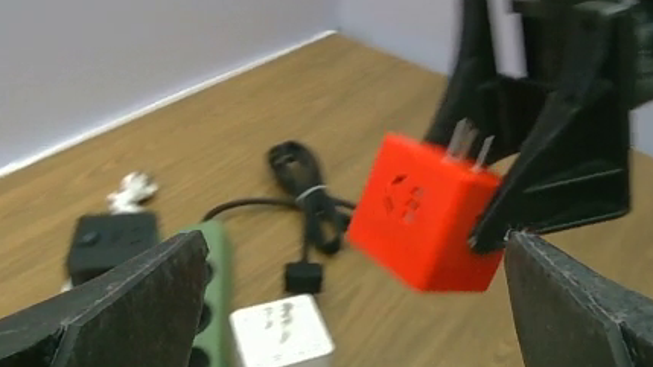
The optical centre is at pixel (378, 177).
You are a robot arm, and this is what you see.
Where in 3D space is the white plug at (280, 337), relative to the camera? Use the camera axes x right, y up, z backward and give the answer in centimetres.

(-6.8, -11.1, -41.3)

